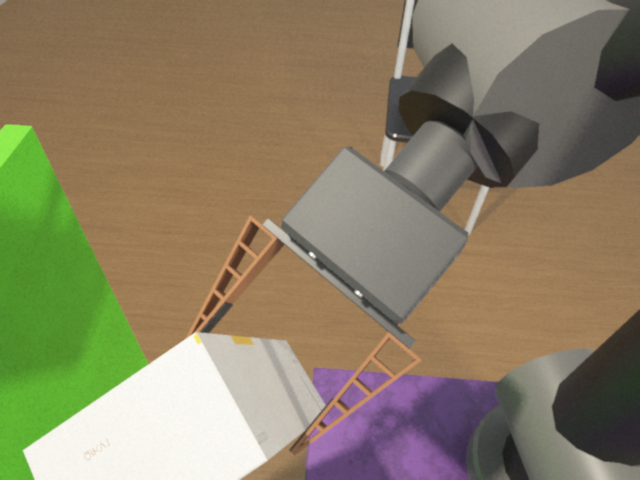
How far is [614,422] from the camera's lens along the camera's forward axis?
35.2cm

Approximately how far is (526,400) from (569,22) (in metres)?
0.334

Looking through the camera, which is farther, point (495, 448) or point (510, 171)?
point (495, 448)

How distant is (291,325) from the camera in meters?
1.715

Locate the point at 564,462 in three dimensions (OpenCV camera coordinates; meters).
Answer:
(0.200, 0.182, 0.395)

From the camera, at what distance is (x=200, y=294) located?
1.788m

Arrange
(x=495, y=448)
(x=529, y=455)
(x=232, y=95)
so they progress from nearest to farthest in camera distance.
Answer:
(x=529, y=455) → (x=495, y=448) → (x=232, y=95)

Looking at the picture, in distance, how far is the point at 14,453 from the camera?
37.5cm

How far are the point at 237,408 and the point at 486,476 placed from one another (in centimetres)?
40.4

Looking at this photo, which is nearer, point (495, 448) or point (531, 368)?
point (531, 368)

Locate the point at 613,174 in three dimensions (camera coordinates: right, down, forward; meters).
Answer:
(1.415, -0.316, 2.332)

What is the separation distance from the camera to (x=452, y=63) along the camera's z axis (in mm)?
264

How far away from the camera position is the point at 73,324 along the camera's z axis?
0.450m

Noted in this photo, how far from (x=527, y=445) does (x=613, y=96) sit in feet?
1.028

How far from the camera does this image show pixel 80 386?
1.549ft

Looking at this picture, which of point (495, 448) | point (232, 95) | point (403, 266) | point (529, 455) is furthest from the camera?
point (232, 95)

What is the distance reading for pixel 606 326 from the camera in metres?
1.759

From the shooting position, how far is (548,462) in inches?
15.93

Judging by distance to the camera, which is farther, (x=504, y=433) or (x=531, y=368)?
(x=504, y=433)

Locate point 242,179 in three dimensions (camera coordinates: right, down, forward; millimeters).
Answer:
(-355, -277, 2214)

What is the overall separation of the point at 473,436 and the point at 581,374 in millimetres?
188

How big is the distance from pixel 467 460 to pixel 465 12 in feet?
1.506

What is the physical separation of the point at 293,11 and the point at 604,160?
348.7cm
